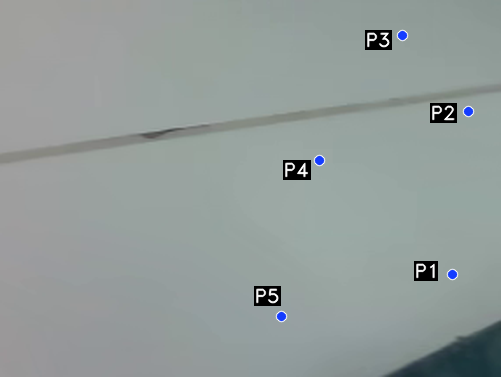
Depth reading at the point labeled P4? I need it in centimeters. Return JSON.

{"answer_cm": 38.7}

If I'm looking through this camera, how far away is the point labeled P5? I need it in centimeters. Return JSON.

{"answer_cm": 31.6}

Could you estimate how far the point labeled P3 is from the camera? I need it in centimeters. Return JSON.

{"answer_cm": 48.5}

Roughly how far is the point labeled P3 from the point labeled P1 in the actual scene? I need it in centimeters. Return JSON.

{"answer_cm": 16.1}

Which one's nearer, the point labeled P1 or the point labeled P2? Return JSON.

{"answer": "point labeled P1"}

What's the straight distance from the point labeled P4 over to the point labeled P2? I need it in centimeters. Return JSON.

{"answer_cm": 9.5}

